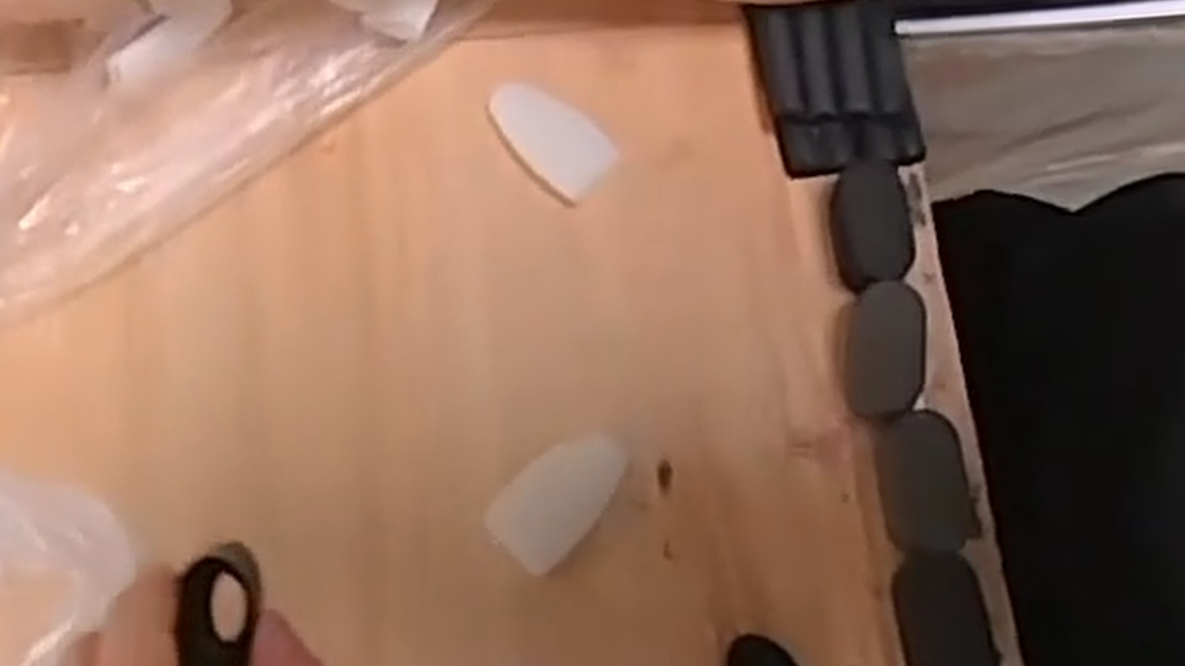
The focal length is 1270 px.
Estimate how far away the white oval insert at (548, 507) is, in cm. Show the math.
Opposite edges: (505, 555), (619, 440)
Real size ≈ 4.5 cm
Size in pixels = √((619 - 505)² + (555 - 440)²) = 162 px
Distance from the camera = focal length · real size / size in pixels = 1270 · 4.5 / 162 = 35.3 cm
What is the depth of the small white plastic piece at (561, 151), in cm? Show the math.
Opposite edges: (497, 87), (602, 185)
Real size ≈ 4.4 cm
Size in pixels = √((602 - 497)² + (185 - 87)²) = 144 px
Distance from the camera = focal length · real size / size in pixels = 1270 · 4.4 / 144 = 38.8 cm
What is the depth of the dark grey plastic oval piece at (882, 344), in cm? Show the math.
Opposite edges: (882, 282), (882, 423)
Real size ≈ 4.0 cm
Size in pixels = 423 - 282 = 141 px
Distance from the camera = focal length · real size / size in pixels = 1270 · 4.0 / 141 = 36.0 cm
